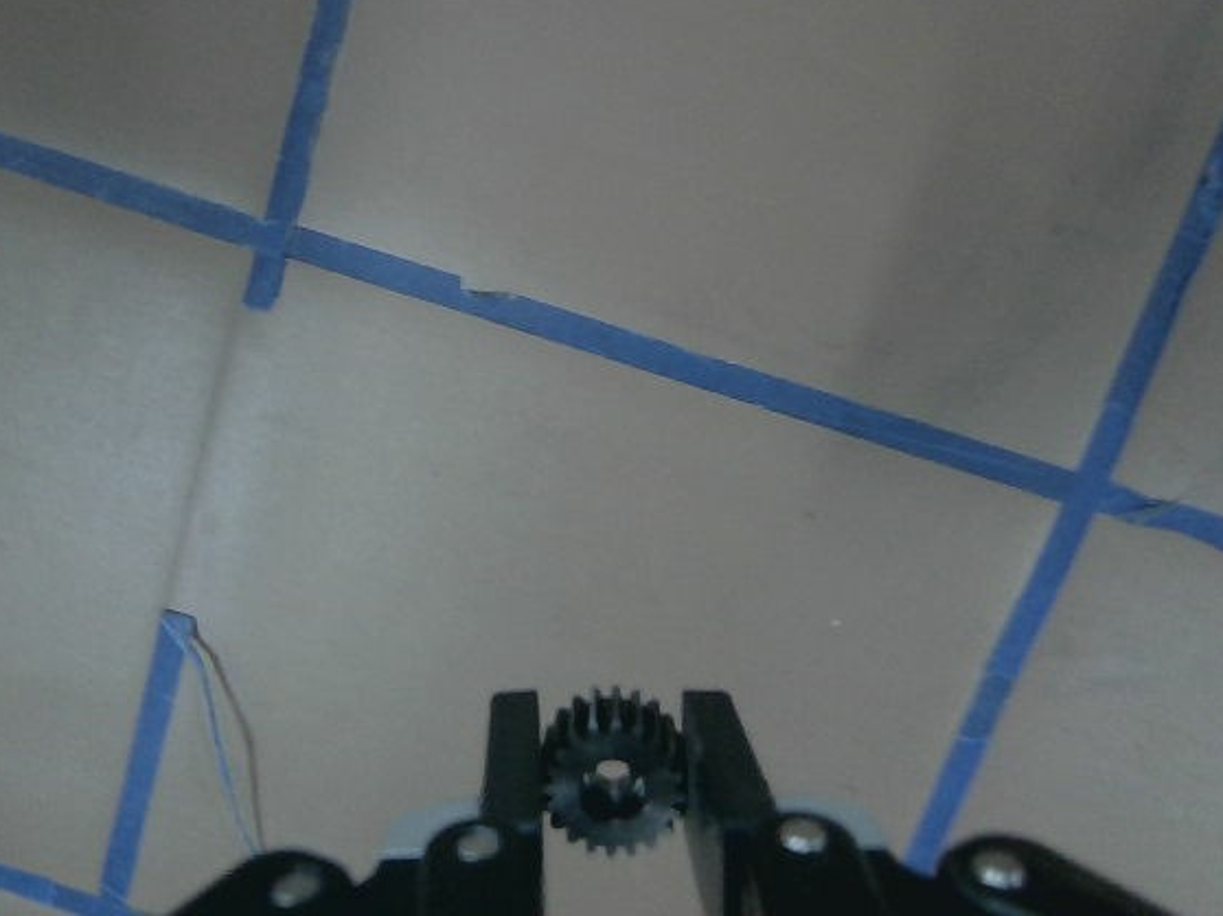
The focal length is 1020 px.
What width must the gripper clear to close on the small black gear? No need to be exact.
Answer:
Around 18 millimetres
